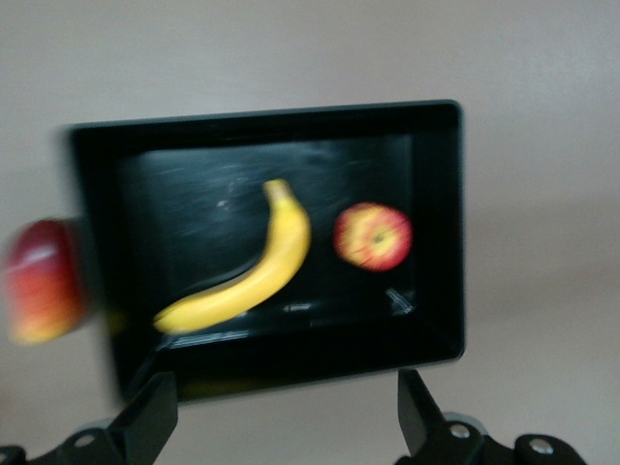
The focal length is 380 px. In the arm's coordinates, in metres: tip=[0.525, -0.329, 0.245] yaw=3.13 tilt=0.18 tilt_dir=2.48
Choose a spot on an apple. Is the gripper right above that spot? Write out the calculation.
Apple: at (373, 235)
Spot straight below the gripper: (271, 257)
Gap right in the picture ~ 0.098 m
Gap up in the picture ~ 0.022 m
Picture right, in the arm's axes = (cos(yaw), sin(yaw)) = (cos(3.13), sin(3.13)) = (-1.000, 0.012)
Picture up, in the arm's axes = (-sin(yaw), cos(yaw)) = (-0.012, -1.000)
Move = gap right * picture right + gap up * picture up = 0.098 * (-1.000, 0.012) + 0.022 * (-0.012, -1.000) = (-0.098, -0.021) m
New position = tip + move = (0.525, -0.329) + (-0.098, -0.021) = (0.427, -0.350) m
Distance to move = sqrt((-0.098)**2 + (-0.021)**2) = 0.100 m
Lined up (within 0.02 m)? 0.100 >= 0.02, so no
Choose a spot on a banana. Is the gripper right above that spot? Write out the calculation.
Banana: at (247, 281)
Spot straight below the gripper: (271, 257)
Gap right in the picture ~ -0.025 m
Gap up in the picture ~ -0.023 m
Picture right, in the arm's axes = (cos(yaw), sin(yaw)) = (cos(3.13), sin(3.13)) = (-1.000, 0.012)
Picture up, in the arm's axes = (-sin(yaw), cos(yaw)) = (-0.012, -1.000)
Move = gap right * picture right + gap up * picture up = -0.025 * (-1.000, 0.012) + (-0.023) * (-0.012, -1.000) = (0.025, 0.023) m
New position = tip + move = (0.525, -0.329) + (0.025, 0.023) = (0.550, -0.306) m
Distance to move = sqrt(0.025**2 + 0.023**2) = 0.034 m
Lined up (within 0.02 m)? 0.034 >= 0.02, so no
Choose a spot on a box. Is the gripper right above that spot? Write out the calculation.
Box: at (450, 223)
Spot straight below the gripper: (271, 257)
Gap right in the picture ~ 0.168 m
Gap up in the picture ~ 0.035 m
Picture right, in the arm's axes = (cos(yaw), sin(yaw)) = (cos(3.13), sin(3.13)) = (-1.000, 0.012)
Picture up, in the arm's axes = (-sin(yaw), cos(yaw)) = (-0.012, -1.000)
Move = gap right * picture right + gap up * picture up = 0.168 * (-1.000, 0.012) + 0.035 * (-0.012, -1.000) = (-0.168, -0.033) m
New position = tip + move = (0.525, -0.329) + (-0.168, -0.033) = (0.357, -0.362) m
Distance to move = sqrt((-0.168)**2 + (-0.033)**2) = 0.171 m
Lined up (within 0.02 m)? 0.171 >= 0.02, so no
